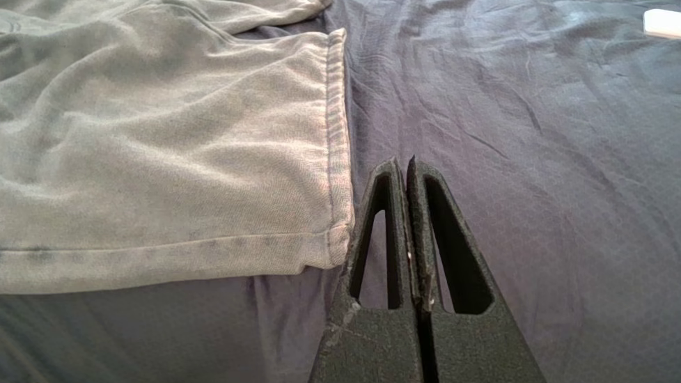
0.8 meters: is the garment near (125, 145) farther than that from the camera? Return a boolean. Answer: false
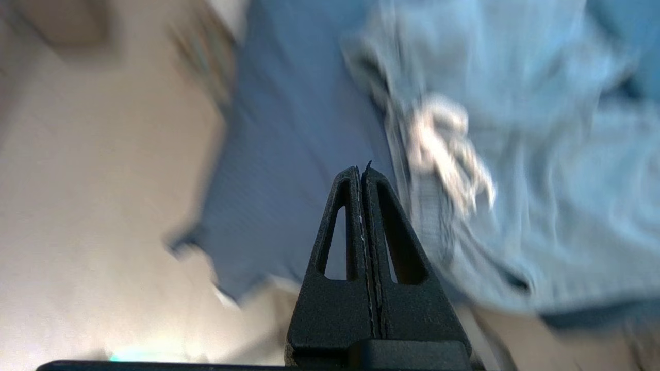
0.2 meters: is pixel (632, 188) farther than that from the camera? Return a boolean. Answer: true
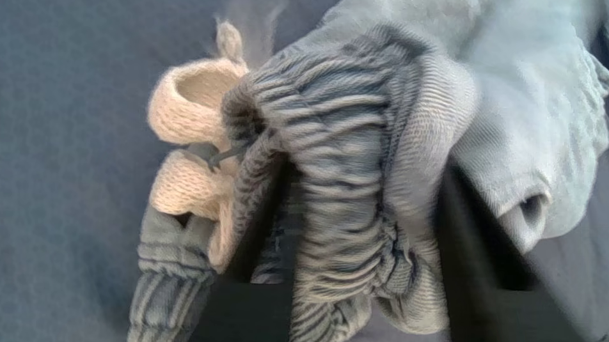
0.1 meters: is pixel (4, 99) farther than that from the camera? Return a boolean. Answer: true
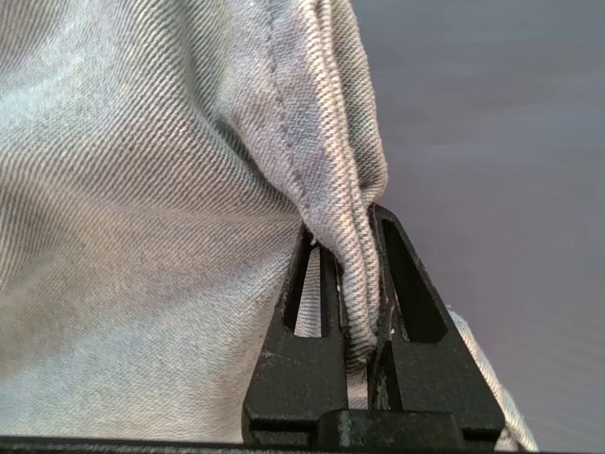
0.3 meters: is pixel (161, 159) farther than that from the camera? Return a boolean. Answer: false
